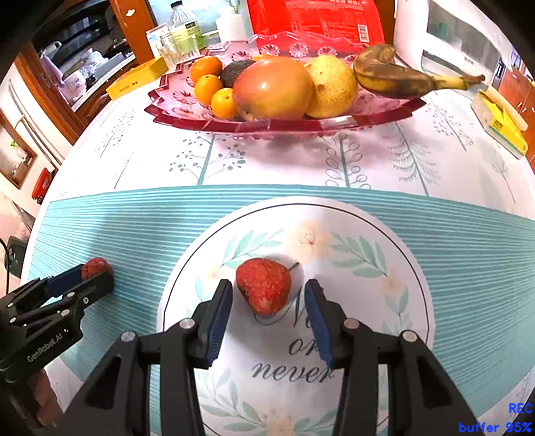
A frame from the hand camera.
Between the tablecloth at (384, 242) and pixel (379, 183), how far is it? roughly 53 millimeters
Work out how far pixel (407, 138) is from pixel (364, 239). I'd say 145 millimeters.
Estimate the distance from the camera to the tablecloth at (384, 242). Looks like 132 millimeters.
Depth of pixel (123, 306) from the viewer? Roughly 134 millimeters.
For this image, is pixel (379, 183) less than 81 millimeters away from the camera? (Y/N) N
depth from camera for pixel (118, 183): About 196 millimeters.
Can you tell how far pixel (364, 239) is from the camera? Roughly 135 millimeters from the viewpoint.
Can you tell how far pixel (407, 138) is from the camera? Approximately 173 millimeters.
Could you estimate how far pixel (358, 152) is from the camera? Depth: 169 millimeters.
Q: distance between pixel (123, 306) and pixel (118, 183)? Looks like 150 millimeters.
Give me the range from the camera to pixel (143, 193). About 181 millimeters from the camera.
